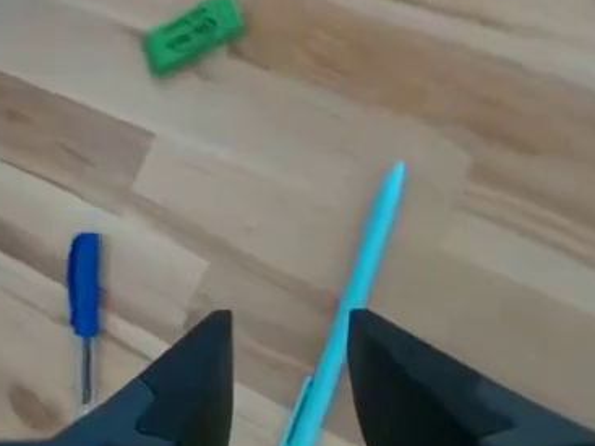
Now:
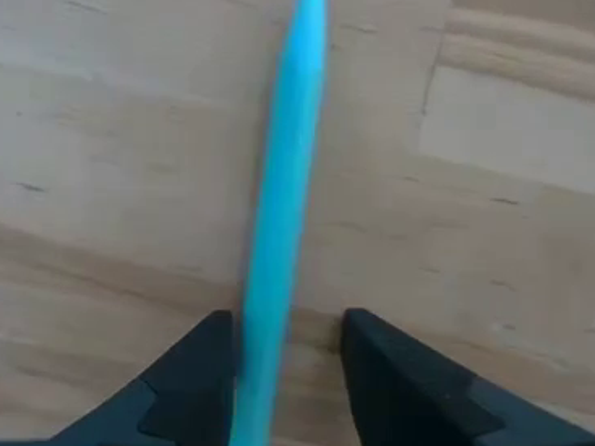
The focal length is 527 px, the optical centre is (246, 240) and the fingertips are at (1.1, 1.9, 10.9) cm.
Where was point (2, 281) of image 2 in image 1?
[226, 271]
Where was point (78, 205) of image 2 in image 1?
[268, 241]
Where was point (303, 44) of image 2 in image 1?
[390, 189]
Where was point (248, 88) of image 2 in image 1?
[358, 204]
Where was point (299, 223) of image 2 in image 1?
[372, 271]
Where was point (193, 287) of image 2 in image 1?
[309, 288]
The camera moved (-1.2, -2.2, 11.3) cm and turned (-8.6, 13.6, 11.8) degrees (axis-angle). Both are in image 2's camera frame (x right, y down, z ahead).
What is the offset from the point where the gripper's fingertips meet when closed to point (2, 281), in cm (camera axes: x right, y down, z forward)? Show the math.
Match in image 1: (226, 271)
Lens distortion: small
Without the rotation = (226, 271) rotated by (8.6, -13.6, -11.8) degrees = (96, 208)
Parallax in x = 96 - 2 = 94 px
Pixels from centre = 96 - 246 = -150 px
Depth = (focal length · move right - pixels from centre · move ahead) / parallax = (527 · (-1.2) - (-150) · 11.3) / 94 = (-632.4 - (-1695)) / 94 = 1062.6 / 94 = 11.3 cm
Right of the camera = (x - centre x) · depth / focal length = (2 - 246) · 11.3 / 527 = -5.2 cm
Down from the camera = (y - centre y) · depth / focal length = (281 - 240) · 11.3 / 527 = 0.9 cm
Offset = (right, down, depth) - fingertips = (-5.2, 0.9, 11.3) - (1.1, 1.9, 10.9) = (-6.3, -1.0, 0.4) cm
Would the fingertips close on that exact spot? no
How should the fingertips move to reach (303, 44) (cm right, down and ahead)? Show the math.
Match in image 1: (390, 189)
Lens distortion: small
Without the rotation = (390, 189) rotated by (8.6, -13.6, -11.8) degrees = (243, 95)
Parallax in x = 243 - 303 = -60 px
Pixels from centre = 243 - 246 = -3 px
Depth = (focal length · move right - pixels from centre · move ahead) / parallax = (527 · (-1.2) - (-3) · 11.3) / (-60) = (-632.4 - (-33.9)) / (-60) = -598.5 / (-60) = 10.0 cm
Right of the camera = (x - centre x) · depth / focal length = (303 - 246) · 10.0 / 527 = 1.1 cm
Down from the camera = (y - centre y) · depth / focal length = (44 - 240) · 10.0 / 527 = -3.7 cm
Offset = (right, down, depth) - fingertips = (1.1, -3.7, 10.0) - (1.1, 1.9, 10.9) = (0.0, -5.6, -0.9) cm
Would the fingertips close on that exact spot? no
